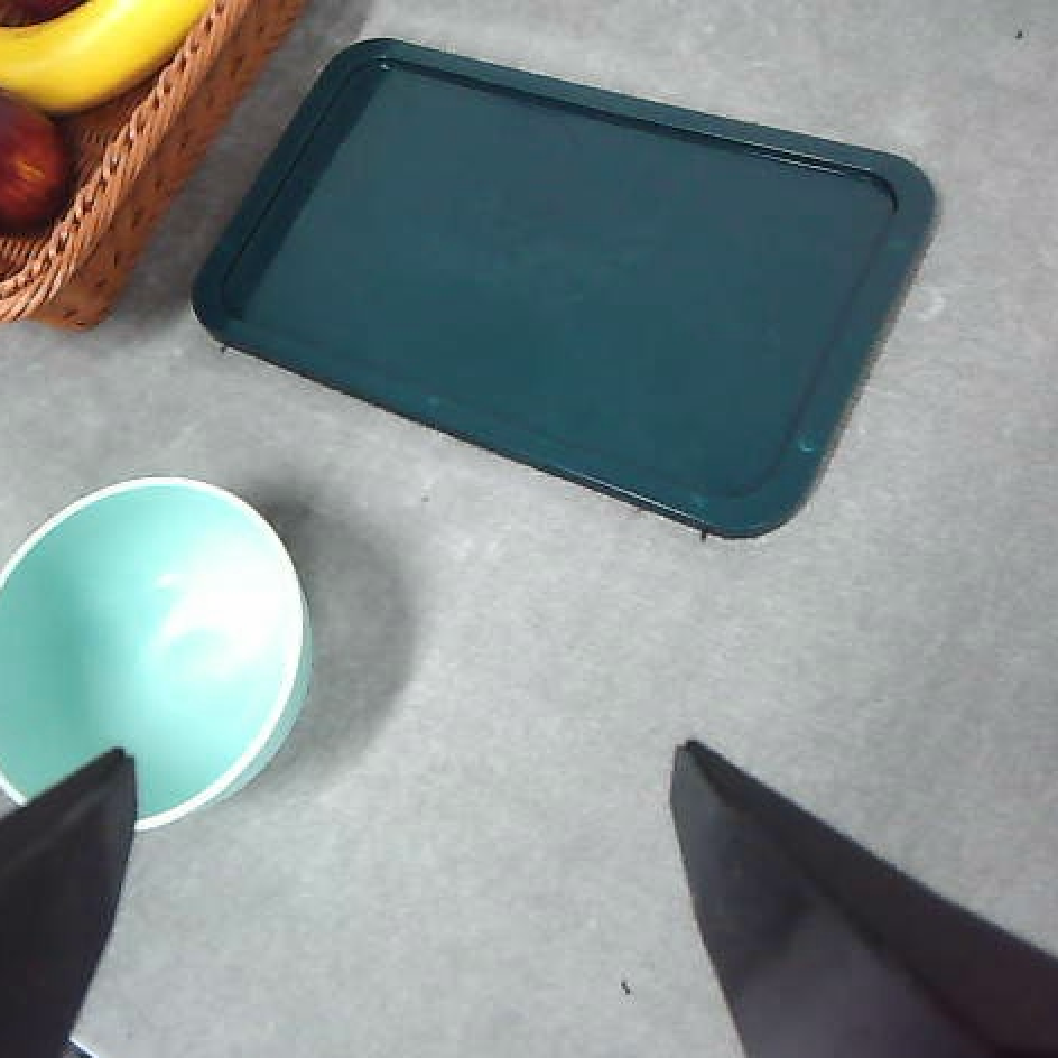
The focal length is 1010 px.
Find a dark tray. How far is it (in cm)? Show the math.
Location: (568, 281)
Edges: (278, 141), (869, 372)
Size in pixels = √((869 − 278)² + (372 − 141)²) = 635 px
Real size ≈ 27.1 cm
Depth = focal length × real size ÷ size in pixels = 1010 × 27.1 ÷ 635 = 43.1 cm
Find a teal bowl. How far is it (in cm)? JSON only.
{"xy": [140, 648], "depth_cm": 38.8}
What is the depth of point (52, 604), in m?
0.361
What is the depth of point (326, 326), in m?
0.422
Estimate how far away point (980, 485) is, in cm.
34.1
